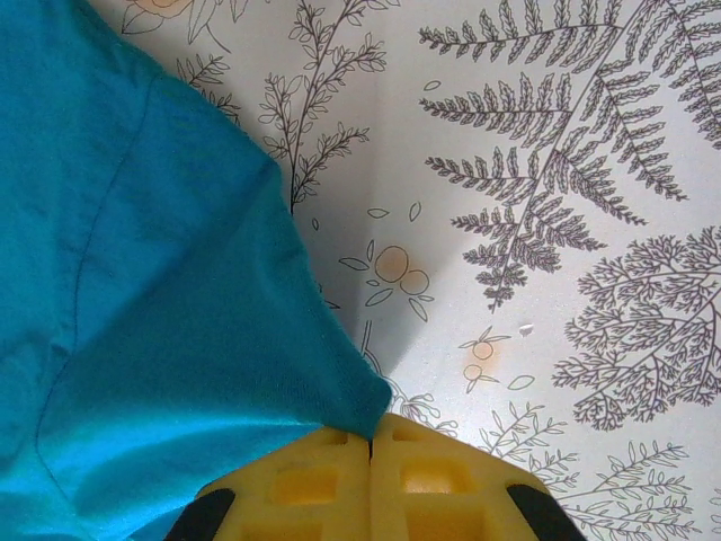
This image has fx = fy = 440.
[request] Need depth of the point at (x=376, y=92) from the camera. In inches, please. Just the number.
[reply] 5.4
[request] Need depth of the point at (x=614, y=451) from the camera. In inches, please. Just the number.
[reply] 6.0
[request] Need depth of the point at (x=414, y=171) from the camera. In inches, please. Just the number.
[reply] 5.6
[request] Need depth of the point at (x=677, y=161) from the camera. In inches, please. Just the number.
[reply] 5.0
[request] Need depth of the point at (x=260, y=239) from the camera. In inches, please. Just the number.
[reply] 5.5
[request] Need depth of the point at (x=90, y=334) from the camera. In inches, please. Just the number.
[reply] 6.8
